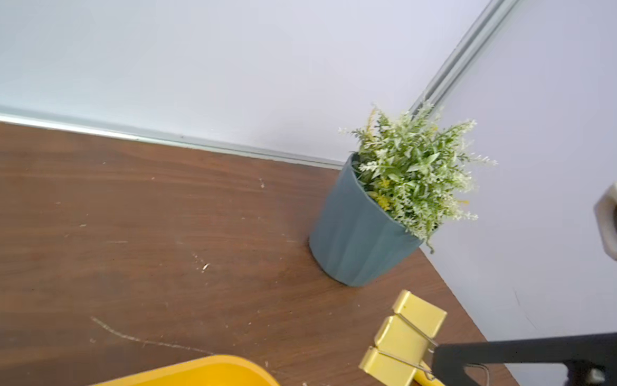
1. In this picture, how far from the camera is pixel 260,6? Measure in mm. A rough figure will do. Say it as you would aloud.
four hundred seventy millimetres
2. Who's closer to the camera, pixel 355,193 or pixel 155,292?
pixel 155,292
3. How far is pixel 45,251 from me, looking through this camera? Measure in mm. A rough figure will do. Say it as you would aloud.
two hundred ninety millimetres
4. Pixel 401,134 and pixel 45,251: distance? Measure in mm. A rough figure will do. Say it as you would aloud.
three hundred sixty-one millimetres
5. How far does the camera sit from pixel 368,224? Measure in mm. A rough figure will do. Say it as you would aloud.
four hundred six millimetres
